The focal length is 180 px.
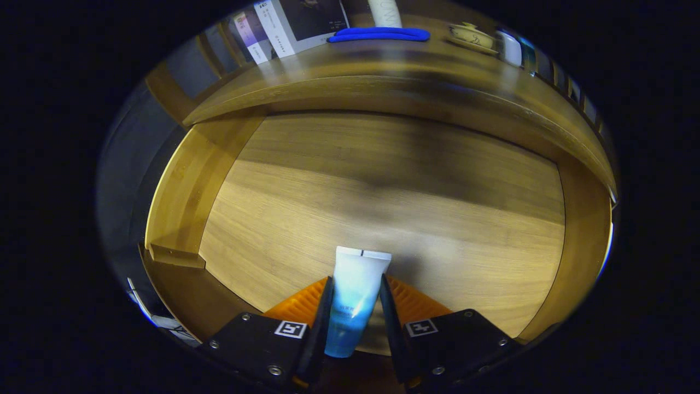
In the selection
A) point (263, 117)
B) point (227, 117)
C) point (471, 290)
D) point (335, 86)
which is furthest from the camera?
point (263, 117)

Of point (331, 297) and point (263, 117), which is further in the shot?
point (263, 117)

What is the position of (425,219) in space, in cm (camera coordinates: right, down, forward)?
(6.1, 1.5, 14.7)

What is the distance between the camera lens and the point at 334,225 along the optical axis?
6.30 inches

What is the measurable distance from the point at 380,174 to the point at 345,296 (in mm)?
130

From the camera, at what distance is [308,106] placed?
22.3cm

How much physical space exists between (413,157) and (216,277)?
289mm

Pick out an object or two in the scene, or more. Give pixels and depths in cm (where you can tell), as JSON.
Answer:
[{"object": "tube", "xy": [355, 295], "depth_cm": 12.2}, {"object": "small teapot", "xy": [470, 36]}, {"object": "countertop", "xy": [350, 65]}, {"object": "open drawer", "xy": [383, 208], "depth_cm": 15.8}]

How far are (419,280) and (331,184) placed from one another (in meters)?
0.13

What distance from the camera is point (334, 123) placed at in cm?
20.7

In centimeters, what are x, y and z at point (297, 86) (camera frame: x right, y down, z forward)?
(-3.3, -7.6, 7.5)

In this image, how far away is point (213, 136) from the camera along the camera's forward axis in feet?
0.56

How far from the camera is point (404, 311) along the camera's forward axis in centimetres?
8.1

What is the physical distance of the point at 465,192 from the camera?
0.15 m

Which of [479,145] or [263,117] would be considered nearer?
[479,145]

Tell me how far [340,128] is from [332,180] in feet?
0.27

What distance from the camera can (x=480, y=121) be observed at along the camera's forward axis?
15.0 cm

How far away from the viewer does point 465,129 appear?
0.563ft
